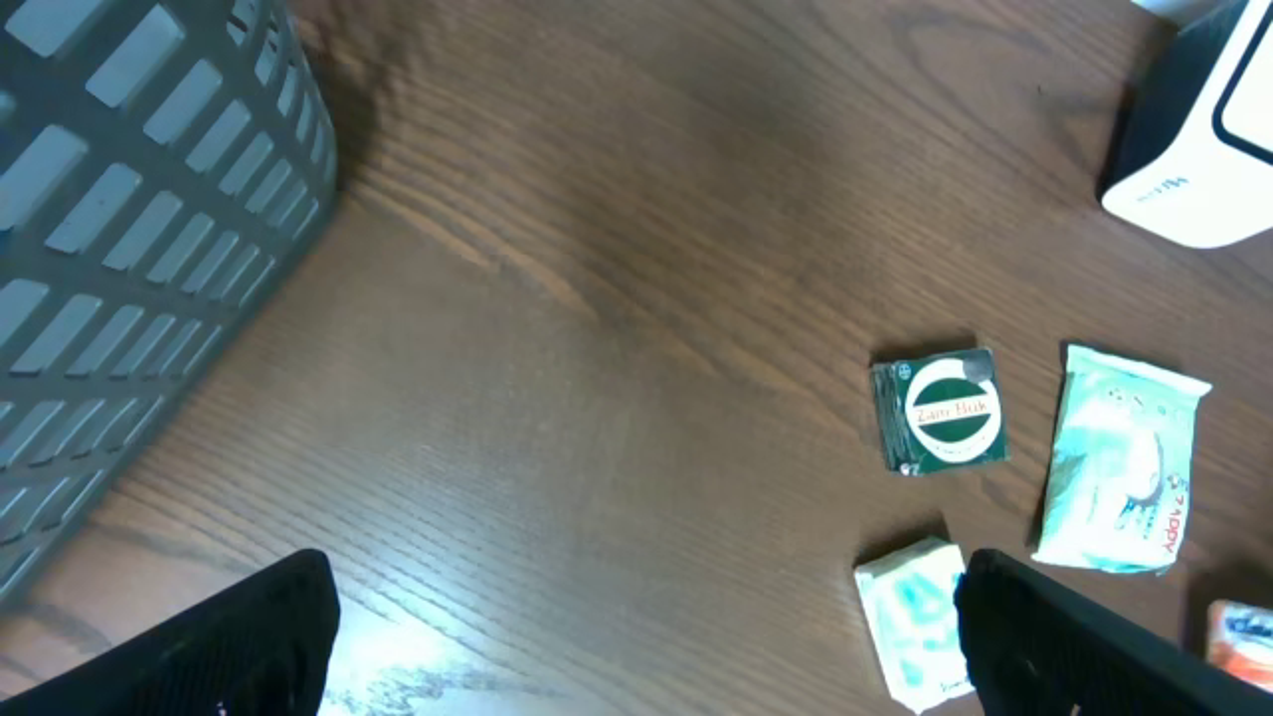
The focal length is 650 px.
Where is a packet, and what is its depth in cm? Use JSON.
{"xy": [1116, 510], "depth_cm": 35.3}
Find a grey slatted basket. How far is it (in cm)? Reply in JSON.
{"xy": [170, 136], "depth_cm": 17.3}
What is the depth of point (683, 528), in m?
0.345
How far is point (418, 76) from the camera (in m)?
0.351
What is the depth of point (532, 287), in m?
0.347
